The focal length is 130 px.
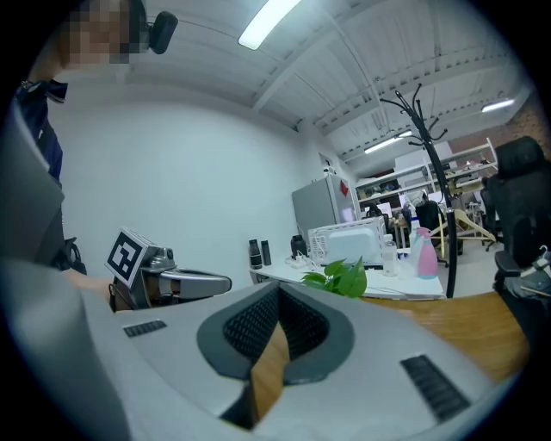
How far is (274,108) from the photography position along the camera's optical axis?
5.388 ft

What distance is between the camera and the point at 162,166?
0.759 m

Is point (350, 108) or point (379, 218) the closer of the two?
point (379, 218)

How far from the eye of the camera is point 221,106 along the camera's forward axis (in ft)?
3.772

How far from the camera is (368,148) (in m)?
2.315

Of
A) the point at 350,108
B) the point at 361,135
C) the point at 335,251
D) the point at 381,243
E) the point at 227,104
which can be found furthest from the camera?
the point at 361,135

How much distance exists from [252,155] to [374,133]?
300.0 cm

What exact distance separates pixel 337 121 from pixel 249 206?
229.5cm

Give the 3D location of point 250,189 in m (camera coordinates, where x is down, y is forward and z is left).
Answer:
(-0.285, 1.218, 0.260)

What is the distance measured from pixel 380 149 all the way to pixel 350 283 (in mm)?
4222

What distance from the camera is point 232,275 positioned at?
96.7 centimetres

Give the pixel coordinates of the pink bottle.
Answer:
(426,256)

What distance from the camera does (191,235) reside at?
0.840m

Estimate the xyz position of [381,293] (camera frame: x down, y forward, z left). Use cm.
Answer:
(25.6, 33.8, -35.9)

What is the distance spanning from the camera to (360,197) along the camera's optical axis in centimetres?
306.3

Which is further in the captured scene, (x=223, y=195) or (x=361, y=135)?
(x=361, y=135)

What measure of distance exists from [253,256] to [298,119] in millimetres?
2300

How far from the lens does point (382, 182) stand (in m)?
2.807
